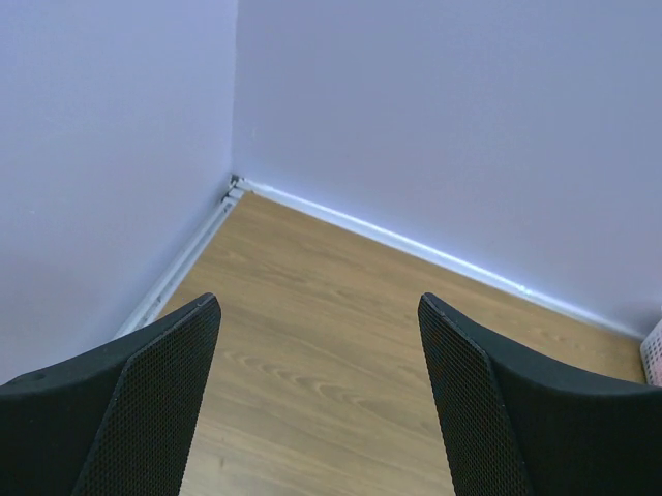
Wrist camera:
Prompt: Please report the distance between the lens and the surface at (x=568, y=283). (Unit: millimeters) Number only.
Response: 759

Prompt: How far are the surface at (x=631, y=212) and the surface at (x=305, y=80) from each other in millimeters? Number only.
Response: 543

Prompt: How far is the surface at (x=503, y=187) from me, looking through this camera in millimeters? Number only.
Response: 654

